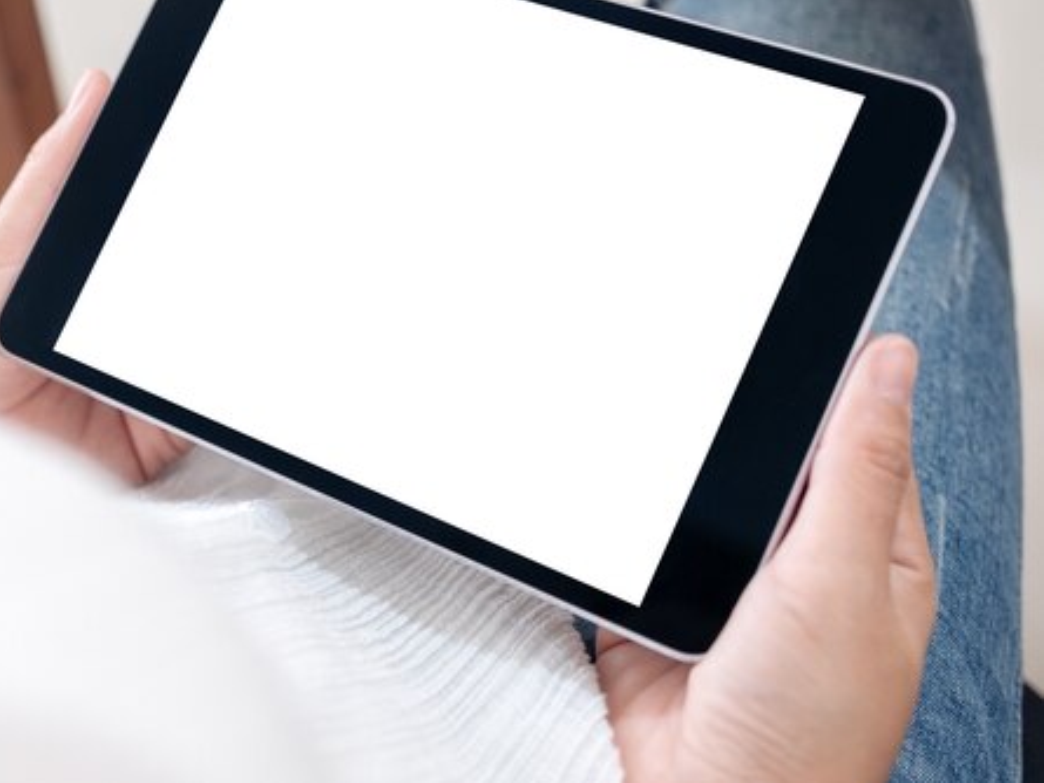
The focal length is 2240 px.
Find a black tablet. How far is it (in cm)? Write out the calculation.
Pixel: (484, 254)
Opposite edges: (83, 155), (857, 345)
Apparent span = √((857 − 83)² + (345 − 155)²) = 797 px
Actual span ≈ 19.5 cm
Depth = focal length × actual span / apparent span = 2240 × 19.5 / 797 = 54.8 cm
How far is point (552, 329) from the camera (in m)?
0.536
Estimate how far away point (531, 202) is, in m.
0.545
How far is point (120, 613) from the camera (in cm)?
33.5
